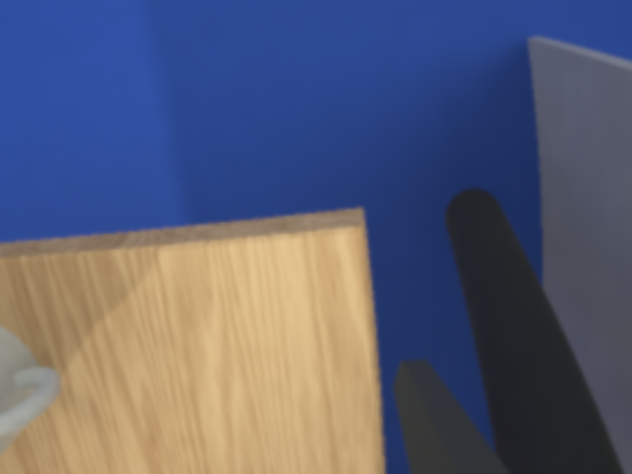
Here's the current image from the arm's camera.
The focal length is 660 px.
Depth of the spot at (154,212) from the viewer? ~105.8 cm
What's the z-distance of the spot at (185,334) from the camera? ~31.9 cm
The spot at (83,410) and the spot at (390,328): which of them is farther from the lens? the spot at (390,328)
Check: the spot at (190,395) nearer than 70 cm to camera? yep
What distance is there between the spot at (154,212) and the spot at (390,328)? ~43.1 cm
